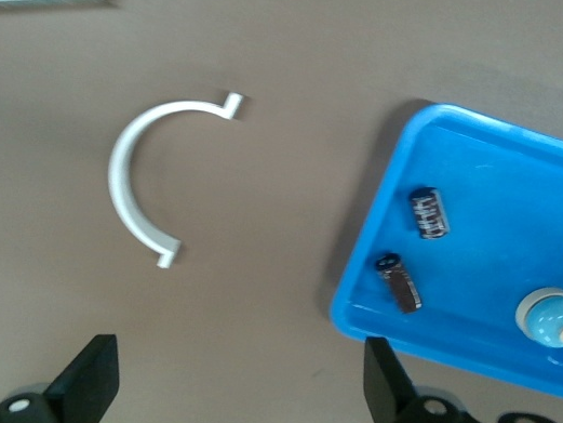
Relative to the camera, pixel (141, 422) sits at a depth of 55.0 centimeters.
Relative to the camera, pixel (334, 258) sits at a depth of 46.7 centimeters.
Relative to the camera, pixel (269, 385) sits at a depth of 52.8 centimeters.
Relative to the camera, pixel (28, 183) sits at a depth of 43.9 centimeters.
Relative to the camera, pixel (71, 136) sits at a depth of 42.2 centimeters.
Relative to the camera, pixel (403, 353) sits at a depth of 51.0 centimeters.
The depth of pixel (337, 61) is 39.7 centimeters.
